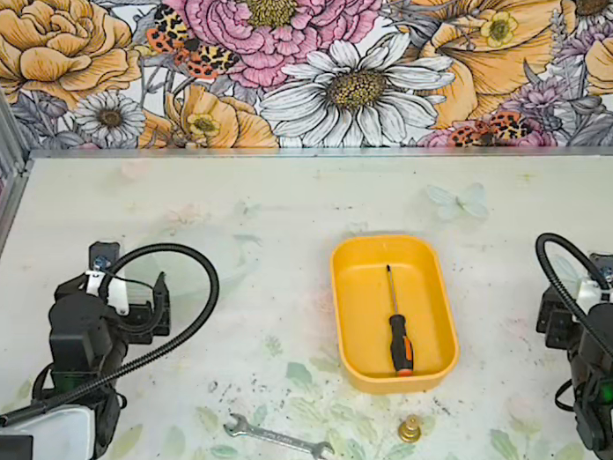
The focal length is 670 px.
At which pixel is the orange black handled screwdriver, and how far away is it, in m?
(402, 354), 0.945 m
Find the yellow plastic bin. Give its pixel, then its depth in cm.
(422, 285), 105.6 cm
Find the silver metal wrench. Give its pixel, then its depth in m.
(241, 428), 0.904 m
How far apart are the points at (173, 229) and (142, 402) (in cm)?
30.6
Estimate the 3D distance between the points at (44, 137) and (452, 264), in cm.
78.3
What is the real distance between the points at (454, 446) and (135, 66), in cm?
78.3
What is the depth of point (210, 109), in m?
1.210
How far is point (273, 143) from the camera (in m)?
1.273
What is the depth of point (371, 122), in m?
1.236
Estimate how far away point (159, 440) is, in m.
0.899
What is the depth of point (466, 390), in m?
0.947
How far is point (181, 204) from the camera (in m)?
1.170
